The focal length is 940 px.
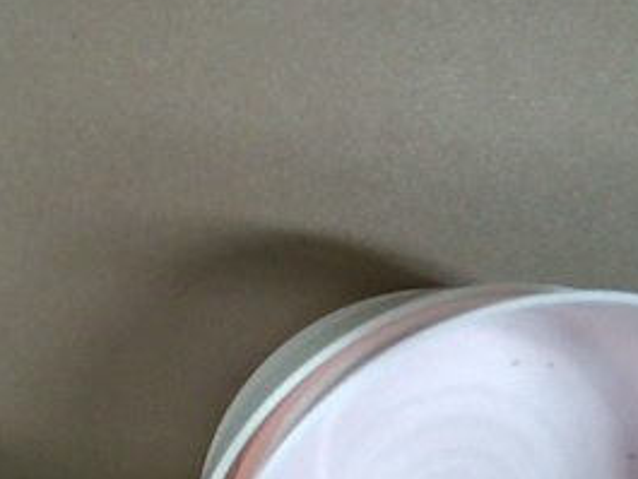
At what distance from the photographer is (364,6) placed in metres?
0.188

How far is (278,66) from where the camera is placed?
0.185 metres

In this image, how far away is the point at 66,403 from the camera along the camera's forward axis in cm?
18.2

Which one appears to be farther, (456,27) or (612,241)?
(612,241)

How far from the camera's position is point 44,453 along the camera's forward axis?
0.183m

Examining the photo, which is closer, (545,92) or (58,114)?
(58,114)

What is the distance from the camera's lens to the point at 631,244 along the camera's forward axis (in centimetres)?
21.6

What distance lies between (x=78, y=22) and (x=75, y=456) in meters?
0.085

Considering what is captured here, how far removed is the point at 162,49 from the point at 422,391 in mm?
82

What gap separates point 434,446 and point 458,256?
0.042m

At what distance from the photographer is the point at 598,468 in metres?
0.193

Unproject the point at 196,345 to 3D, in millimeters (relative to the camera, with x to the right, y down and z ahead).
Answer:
(-25, 22, 188)

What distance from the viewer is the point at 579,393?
189mm

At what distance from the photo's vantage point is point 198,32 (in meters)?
0.180

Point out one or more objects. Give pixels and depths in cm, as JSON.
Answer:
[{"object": "white bowl", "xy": [304, 362], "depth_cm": 16.4}]

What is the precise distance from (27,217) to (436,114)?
0.277 ft

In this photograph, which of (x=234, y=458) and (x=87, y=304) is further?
(x=87, y=304)

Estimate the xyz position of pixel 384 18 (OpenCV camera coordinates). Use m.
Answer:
(0.013, -0.044, 0.190)
